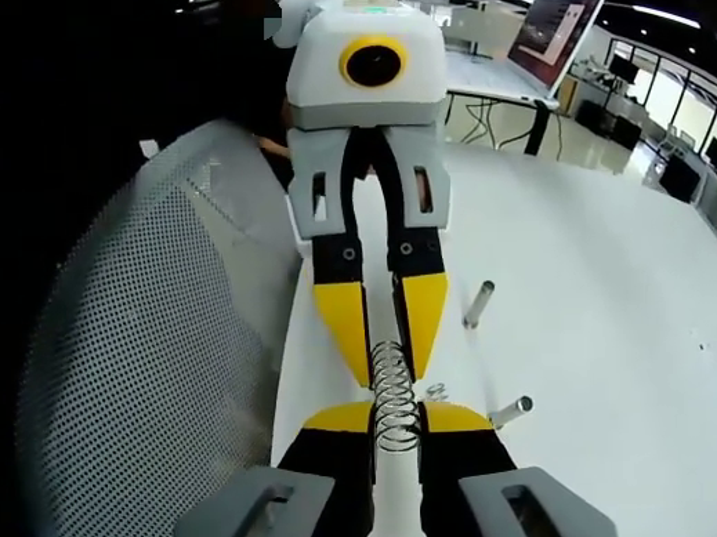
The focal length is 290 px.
[request] Quick check: how far is pixel (605, 312) from pixel (514, 279) in centimeters?
[reply] My estimate is 13.6 cm.
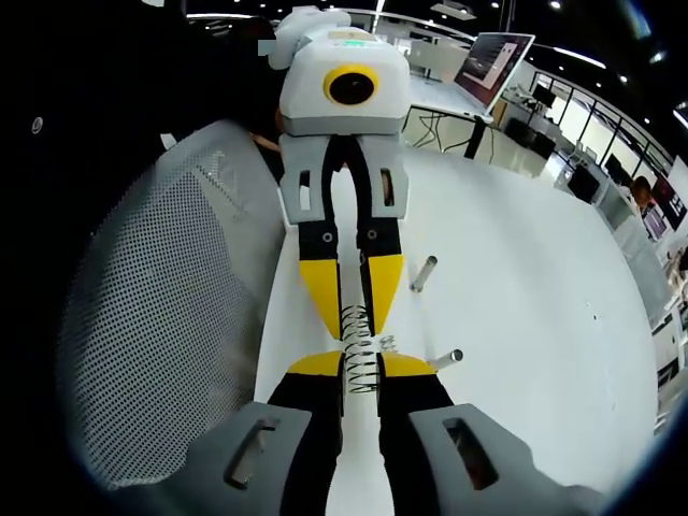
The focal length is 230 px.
[request] Quick check: how far is pixel (541, 299) from pixel (165, 245) in centimeters?
[reply] My estimate is 49.8 cm.
